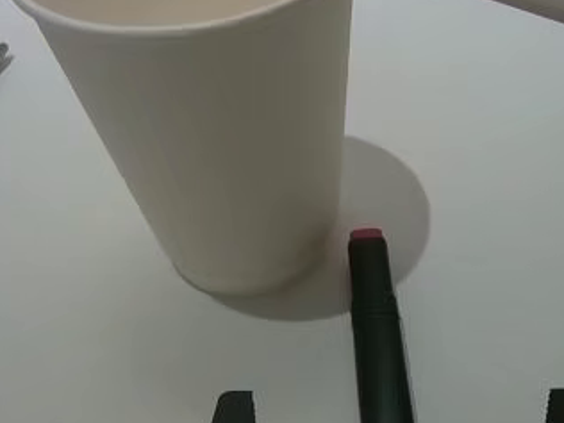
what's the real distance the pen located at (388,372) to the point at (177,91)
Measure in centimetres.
10.0
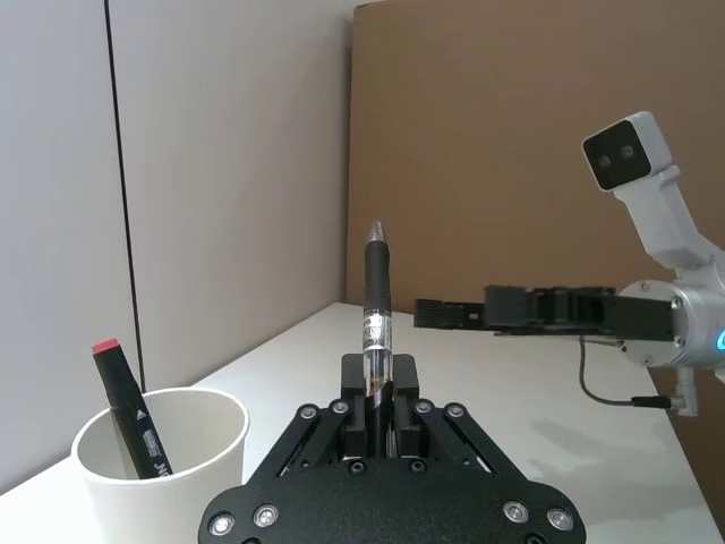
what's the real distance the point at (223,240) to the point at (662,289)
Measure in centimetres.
45.4
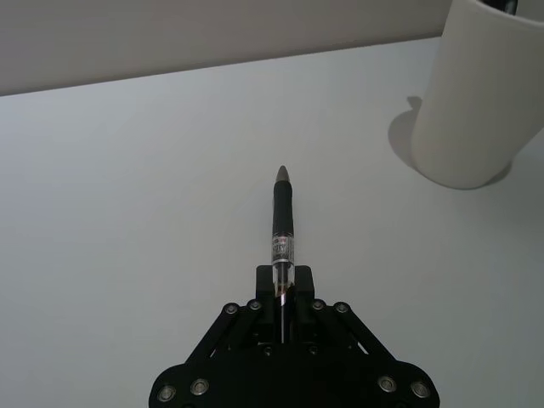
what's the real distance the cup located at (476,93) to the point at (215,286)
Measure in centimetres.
17.5
